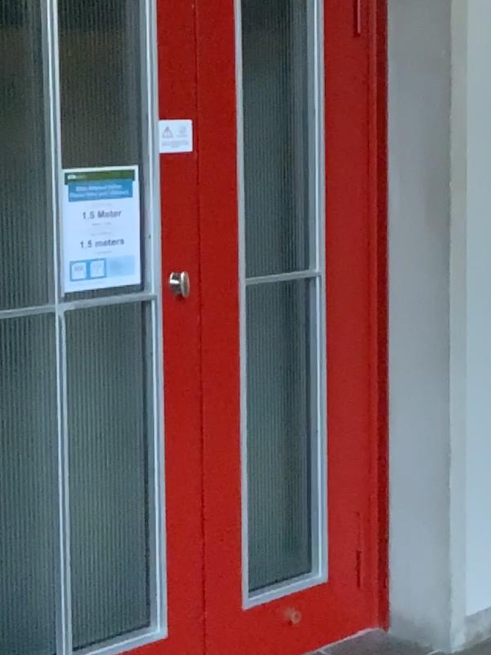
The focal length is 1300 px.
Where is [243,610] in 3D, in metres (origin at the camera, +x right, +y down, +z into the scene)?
(0.00, 0.76, 3.64)

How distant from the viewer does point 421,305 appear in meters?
3.68

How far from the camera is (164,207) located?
10.8 ft

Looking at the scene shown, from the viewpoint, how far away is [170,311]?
10.9 ft

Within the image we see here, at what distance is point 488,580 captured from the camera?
150 inches

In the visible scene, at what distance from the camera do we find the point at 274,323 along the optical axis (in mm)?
3617

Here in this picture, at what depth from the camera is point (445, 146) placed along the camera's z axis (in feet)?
11.7

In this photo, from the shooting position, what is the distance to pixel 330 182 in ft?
11.9

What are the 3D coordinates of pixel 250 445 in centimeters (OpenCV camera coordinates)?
(2, 32, 360)

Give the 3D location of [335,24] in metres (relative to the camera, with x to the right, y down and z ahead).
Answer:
(0.25, -0.84, 3.54)

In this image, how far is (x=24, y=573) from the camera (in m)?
3.25

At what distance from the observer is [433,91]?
3.57 meters
